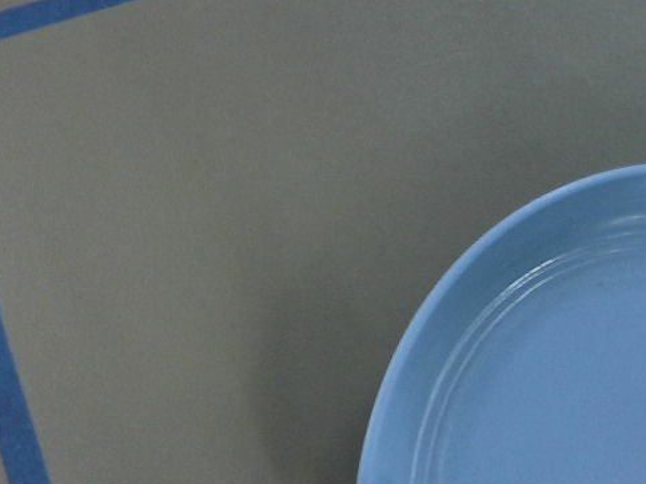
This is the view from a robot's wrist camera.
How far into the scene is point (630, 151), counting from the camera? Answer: Point (630, 151) sits about 20.6 cm away.
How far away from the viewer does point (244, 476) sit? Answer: Around 17.6 cm.
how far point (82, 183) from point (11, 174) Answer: It's about 2.1 cm.
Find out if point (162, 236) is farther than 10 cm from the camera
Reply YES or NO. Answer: YES
